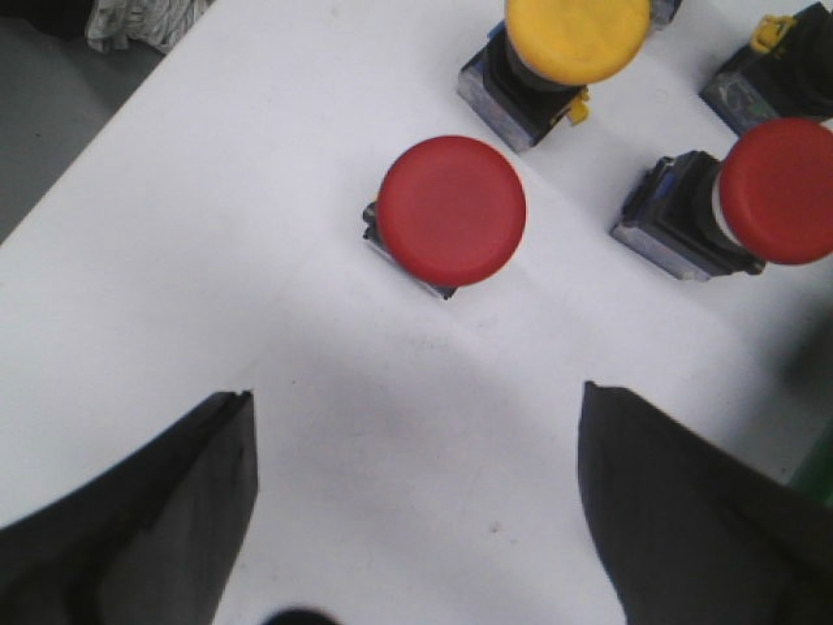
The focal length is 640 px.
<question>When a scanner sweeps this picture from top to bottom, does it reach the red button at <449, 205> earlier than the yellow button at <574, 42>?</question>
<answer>No</answer>
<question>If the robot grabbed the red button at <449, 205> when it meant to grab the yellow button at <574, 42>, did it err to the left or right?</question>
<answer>Left</answer>
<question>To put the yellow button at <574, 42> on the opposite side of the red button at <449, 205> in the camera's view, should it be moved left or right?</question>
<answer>Left</answer>
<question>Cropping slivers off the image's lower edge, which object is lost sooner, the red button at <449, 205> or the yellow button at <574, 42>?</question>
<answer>The red button</answer>
